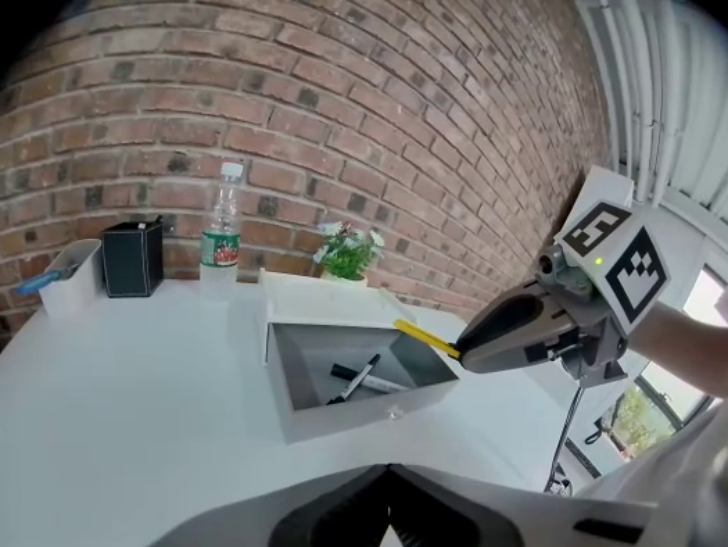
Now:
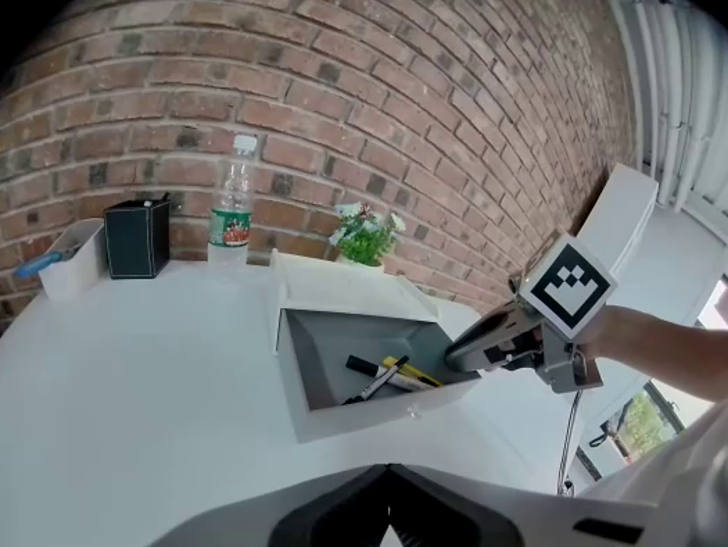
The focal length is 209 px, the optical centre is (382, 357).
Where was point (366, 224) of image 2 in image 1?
[348, 241]
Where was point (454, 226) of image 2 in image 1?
[433, 238]
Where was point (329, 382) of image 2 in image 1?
[315, 389]
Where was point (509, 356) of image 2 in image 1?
moved
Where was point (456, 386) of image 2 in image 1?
[434, 388]
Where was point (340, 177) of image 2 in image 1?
[322, 197]
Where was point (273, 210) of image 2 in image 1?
[261, 230]
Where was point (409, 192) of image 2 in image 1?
[389, 208]
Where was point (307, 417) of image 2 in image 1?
[292, 421]
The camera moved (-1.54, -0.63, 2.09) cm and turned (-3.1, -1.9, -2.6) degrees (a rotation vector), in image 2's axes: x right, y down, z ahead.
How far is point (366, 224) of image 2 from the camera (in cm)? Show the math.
Same point in image 1: (348, 241)
Lens distortion: too large to triangulate
Estimated depth ≈ 35.5 cm
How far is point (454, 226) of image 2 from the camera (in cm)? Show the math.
Same point in image 1: (433, 238)
Lens distortion: too large to triangulate
Estimated depth ≈ 56.2 cm
